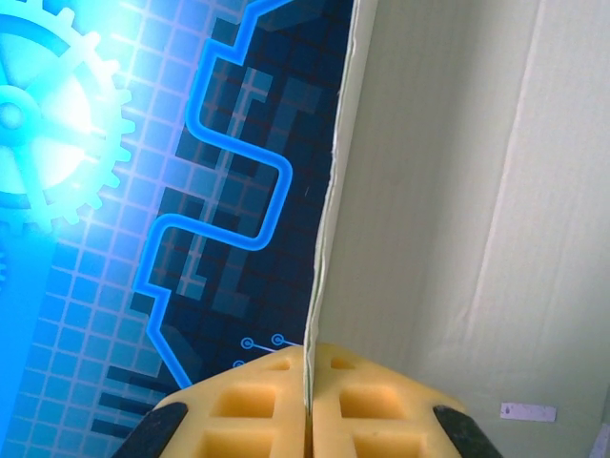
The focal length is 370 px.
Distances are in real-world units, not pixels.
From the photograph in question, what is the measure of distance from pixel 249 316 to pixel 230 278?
61 mm

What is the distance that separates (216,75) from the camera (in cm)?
45.7

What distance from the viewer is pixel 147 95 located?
455 millimetres

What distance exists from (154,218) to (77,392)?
0.277m

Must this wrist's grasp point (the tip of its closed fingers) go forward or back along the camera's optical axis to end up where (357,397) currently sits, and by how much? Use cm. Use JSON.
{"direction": "back", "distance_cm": 2.2}

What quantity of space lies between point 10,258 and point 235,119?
0.345 m

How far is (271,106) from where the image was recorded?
46.8 centimetres

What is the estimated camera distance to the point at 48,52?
43.8 centimetres

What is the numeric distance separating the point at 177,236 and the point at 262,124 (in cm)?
18.3

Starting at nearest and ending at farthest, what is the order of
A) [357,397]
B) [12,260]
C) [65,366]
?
[357,397] → [12,260] → [65,366]

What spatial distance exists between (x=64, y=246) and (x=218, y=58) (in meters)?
0.313

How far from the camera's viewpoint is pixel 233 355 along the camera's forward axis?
0.525 meters

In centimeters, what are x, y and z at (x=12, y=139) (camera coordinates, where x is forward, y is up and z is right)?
(45.2, 10.9, -36.0)

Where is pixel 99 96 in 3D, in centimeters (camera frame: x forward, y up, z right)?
(45.1, 16.1, -25.2)

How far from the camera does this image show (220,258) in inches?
19.63

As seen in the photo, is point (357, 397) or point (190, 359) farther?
point (190, 359)

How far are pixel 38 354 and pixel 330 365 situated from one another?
1.907 ft

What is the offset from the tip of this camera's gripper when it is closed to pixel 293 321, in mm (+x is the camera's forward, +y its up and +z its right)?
(429, -96, -18)

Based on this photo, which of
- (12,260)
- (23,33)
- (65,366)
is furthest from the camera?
(65,366)

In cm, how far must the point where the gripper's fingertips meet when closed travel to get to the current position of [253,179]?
40.7

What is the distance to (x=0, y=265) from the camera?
18.82 inches

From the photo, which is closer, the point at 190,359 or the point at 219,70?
the point at 219,70

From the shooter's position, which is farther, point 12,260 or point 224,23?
point 12,260

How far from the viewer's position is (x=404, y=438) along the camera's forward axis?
0.057 meters

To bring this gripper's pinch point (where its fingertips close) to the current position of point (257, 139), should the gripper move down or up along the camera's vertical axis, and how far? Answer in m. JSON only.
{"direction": "up", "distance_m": 0.147}

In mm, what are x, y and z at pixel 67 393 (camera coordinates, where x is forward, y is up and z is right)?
(518, -233, -335)

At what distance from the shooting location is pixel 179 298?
50.5cm
